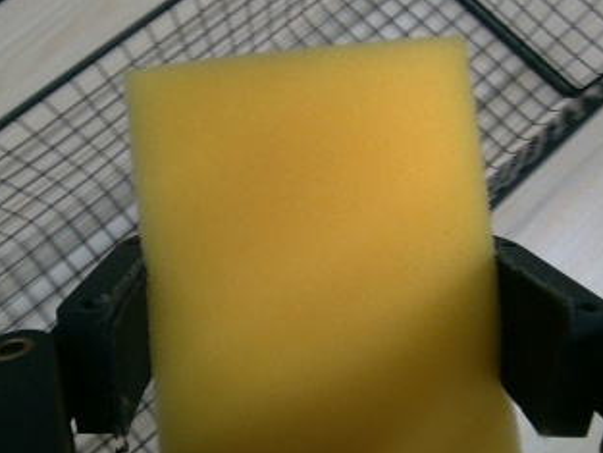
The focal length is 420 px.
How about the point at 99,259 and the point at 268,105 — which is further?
the point at 99,259

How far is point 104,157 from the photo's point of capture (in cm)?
22.8

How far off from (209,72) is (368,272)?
0.155 feet

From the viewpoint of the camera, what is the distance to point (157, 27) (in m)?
0.246

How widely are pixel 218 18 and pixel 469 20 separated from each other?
15.3 cm

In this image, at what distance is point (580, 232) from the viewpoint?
9.24 inches

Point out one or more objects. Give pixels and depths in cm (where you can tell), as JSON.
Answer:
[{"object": "basket mesh", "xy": [4, 207]}, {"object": "sponge", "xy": [307, 247], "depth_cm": 7.7}]

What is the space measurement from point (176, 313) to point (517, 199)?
0.708ft

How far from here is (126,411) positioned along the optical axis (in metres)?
0.069

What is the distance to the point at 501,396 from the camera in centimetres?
8.5

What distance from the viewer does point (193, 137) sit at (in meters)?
0.076

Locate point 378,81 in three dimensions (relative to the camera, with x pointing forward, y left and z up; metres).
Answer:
(0.078, -0.014, 0.027)

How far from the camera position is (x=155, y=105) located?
0.076 m

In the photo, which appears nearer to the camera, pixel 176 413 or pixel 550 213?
pixel 176 413

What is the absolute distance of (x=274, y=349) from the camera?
0.253 ft

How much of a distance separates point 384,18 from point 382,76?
207 millimetres

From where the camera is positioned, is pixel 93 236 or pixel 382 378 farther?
pixel 93 236

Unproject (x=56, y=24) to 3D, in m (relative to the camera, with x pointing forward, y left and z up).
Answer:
(0.245, 0.149, 0.123)
